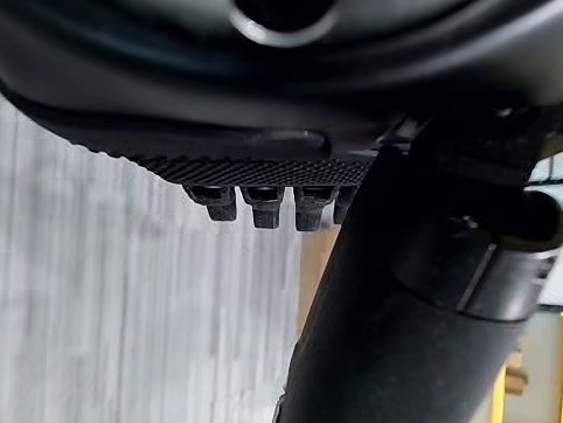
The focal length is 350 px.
How far away from the viewer does point [125, 347] sit?
Options: 74.1 cm | 46.5 cm
74.1 cm
How far away from the viewer does point [350, 380] sit?
Options: 2.0 cm | 3.0 cm | 4.6 cm | 6.9 cm
6.9 cm
How far away from the viewer does point [334, 344] sit?
Options: 1.2 cm | 2.1 cm | 3.9 cm | 7.1 cm
7.1 cm
How far away from the viewer does point [68, 283] sit?
Options: 34.5 cm | 18.4 cm | 9.8 cm | 64.7 cm
64.7 cm
How far away from the viewer does point [332, 328] sit?
Options: 13.5 cm | 7.1 cm
7.1 cm
